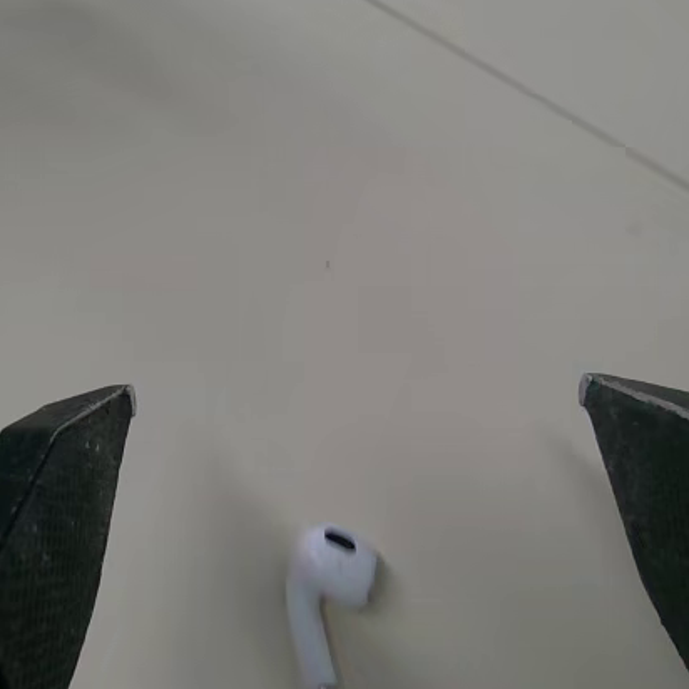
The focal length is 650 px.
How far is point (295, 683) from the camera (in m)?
0.119
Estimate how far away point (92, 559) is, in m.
0.082
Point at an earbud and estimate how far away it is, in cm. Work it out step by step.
Position in the image: (326, 586)
Endpoints: (297, 663), (348, 532)
Size in the image = sqrt((348 - 297)^2 + (663 - 532)^2) = 141 px
Real size ≈ 2.6 cm
Depth = focal length * real size / size in the image = 650 * 2.6 / 141 = 12.0 cm
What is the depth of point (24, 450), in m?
0.071
